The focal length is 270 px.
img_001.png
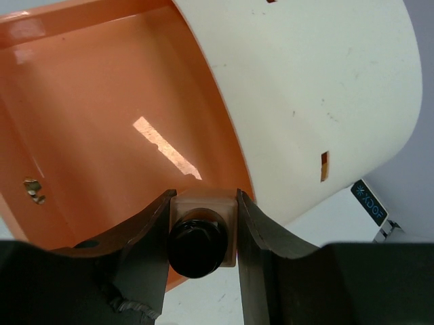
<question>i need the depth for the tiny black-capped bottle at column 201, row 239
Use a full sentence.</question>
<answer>The tiny black-capped bottle at column 201, row 239 has a depth from the camera of 10.0 centimeters.</answer>
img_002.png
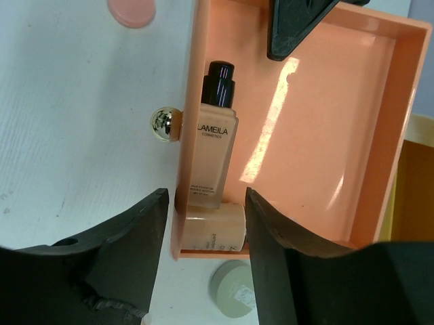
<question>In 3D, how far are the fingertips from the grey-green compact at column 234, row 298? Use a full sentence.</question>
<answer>The grey-green compact at column 234, row 298 is located 28.9 centimeters from the end effector's fingertips.</answer>
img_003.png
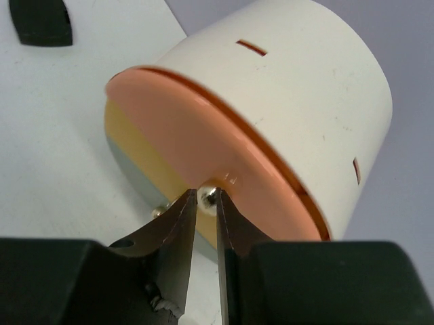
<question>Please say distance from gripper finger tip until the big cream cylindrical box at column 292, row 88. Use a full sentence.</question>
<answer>The big cream cylindrical box at column 292, row 88 is located 8.3 centimeters from the end effector's fingertips.</answer>
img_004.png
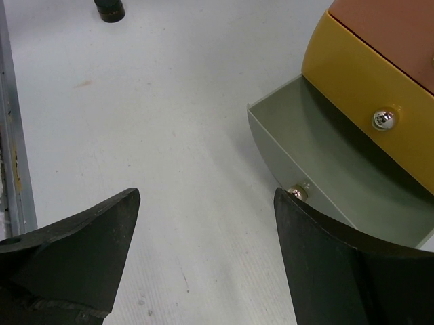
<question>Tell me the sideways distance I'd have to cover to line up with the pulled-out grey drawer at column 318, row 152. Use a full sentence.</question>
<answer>To line the gripper up with the pulled-out grey drawer at column 318, row 152, it needs to move 14.4 centimeters to the right.</answer>
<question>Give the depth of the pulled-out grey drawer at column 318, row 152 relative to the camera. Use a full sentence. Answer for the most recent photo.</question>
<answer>Measured from the camera, the pulled-out grey drawer at column 318, row 152 is 36.0 centimeters away.</answer>
